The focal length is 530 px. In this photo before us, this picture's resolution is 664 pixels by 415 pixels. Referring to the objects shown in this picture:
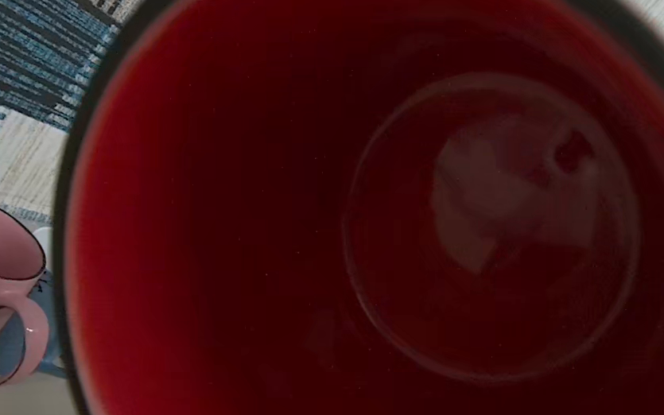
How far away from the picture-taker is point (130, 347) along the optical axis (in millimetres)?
79

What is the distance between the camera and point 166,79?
7.3cm

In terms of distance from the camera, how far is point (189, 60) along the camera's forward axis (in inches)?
2.90

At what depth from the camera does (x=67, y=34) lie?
2.047 ft

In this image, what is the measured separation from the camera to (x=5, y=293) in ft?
1.19

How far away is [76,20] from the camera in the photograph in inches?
24.46

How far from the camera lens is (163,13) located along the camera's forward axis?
0.07 m
